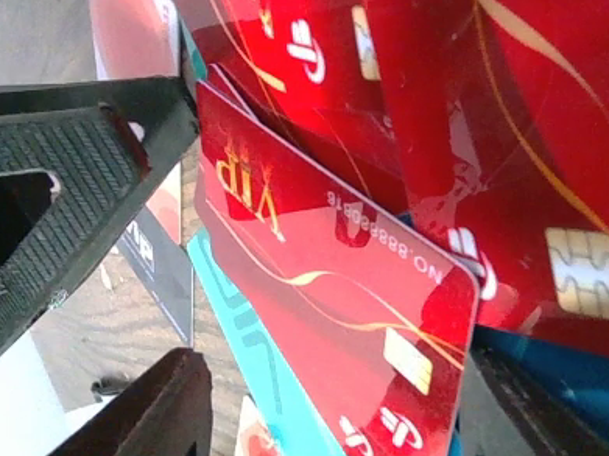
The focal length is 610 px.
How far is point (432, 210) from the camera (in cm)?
9.1
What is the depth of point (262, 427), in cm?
19.3
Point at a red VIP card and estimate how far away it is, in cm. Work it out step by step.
Position in the image: (366, 308)
Edge pixels: (236, 107), (451, 427)
Apparent span = sqrt((451 - 236)^2 + (427 - 107)^2) = 386 px
Real span ≈ 7.4 cm
Depth = focal length * real span / apparent span = 610 * 7.4 / 386 = 11.7 cm
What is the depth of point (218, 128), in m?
0.138
